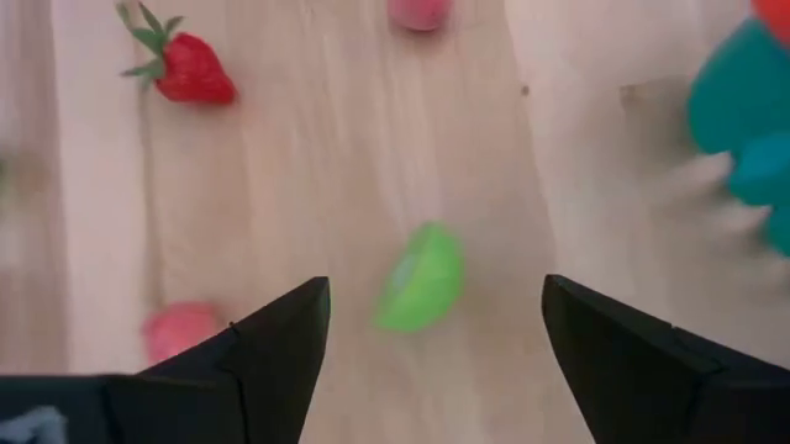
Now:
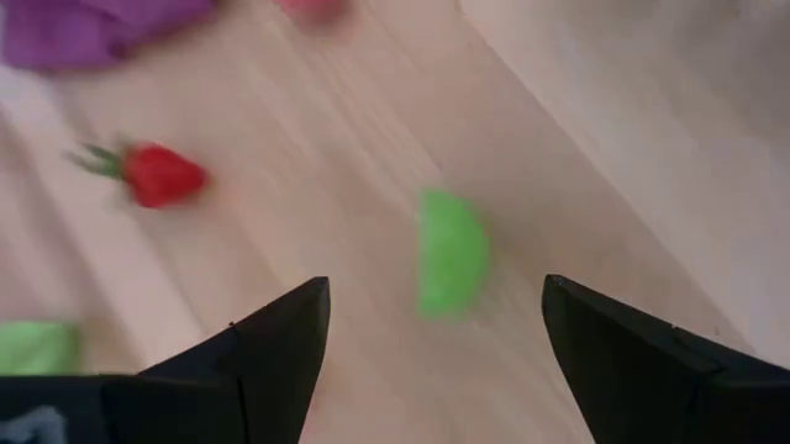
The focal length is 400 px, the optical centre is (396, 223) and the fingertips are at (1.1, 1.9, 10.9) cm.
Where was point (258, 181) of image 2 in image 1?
[281, 130]
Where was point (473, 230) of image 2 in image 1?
[455, 273]
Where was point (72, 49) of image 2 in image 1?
out of view
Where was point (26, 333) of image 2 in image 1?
out of view
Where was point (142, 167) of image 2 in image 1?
[183, 53]
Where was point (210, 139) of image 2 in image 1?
[255, 66]
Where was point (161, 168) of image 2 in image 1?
[198, 65]
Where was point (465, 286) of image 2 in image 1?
[428, 317]
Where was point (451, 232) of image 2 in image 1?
[439, 272]
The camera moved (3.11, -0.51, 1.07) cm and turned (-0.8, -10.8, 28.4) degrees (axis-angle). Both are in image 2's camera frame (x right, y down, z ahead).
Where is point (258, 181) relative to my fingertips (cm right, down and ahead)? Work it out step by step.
In image 1: (281, 130)
Lens distortion: small
Without the rotation = (281, 130) rotated by (0.8, 10.8, -28.4) degrees = (326, 174)
Disparity in x = 326 − 258 = 68 px
Pixels from centre = 326 − 396 = -70 px
Depth = (focal length × move right − pixels from centre × move ahead) / disparity = (400 × 3.11 − (-70) × 1.07) / 68 = (1244 − (-74.9)) / 68 = 1318.9 / 68 = 19.4 cm
Right of the camera = (x − centre x) × depth / focal length = (258 − 396) × 19.4 / 400 = -6.7 cm
Down from the camera = (y − centre y) × depth / focal length = (181 − 223) × 19.4 / 400 = -2.0 cm
Offset = (right, down, depth) − fingertips = (-6.7, -2.0, 19.4) − (1.1, 1.9, 10.9) = (-7.8, -3.9, 8.5) cm
Between the fingers? no
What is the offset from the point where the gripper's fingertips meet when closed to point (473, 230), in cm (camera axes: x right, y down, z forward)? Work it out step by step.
In image 1: (455, 273)
Lens distortion: small
Without the rotation = (455, 273) rotated by (0.8, 10.8, -28.4) degrees = (549, 215)
Disparity in x = 549 − 473 = 76 px
Pixels from centre = 549 − 396 = 153 px
Depth = (focal length × move right − pixels from centre × move ahead) / disparity = (400 × 3.11 − 153 × 1.07) / 76 = (1244 − 163.71) / 76 = 1080.29 / 76 = 14.2 cm
Right of the camera = (x − centre x) × depth / focal length = (473 − 396) × 14.2 / 400 = 2.7 cm
Down from the camera = (y − centre y) × depth / focal length = (230 − 223) × 14.2 / 400 = 0.2 cm
Offset = (right, down, depth) − fingertips = (2.7, 0.2, 14.2) − (1.1, 1.9, 10.9) = (1.6, -1.7, 3.3) cm
Between the fingers? no
